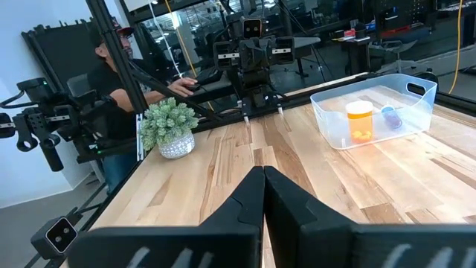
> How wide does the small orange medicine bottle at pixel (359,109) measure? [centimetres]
roughly 3.9 centimetres
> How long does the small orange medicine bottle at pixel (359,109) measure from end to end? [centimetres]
roughly 7.7 centimetres
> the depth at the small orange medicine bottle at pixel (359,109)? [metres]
roughly 0.423 metres
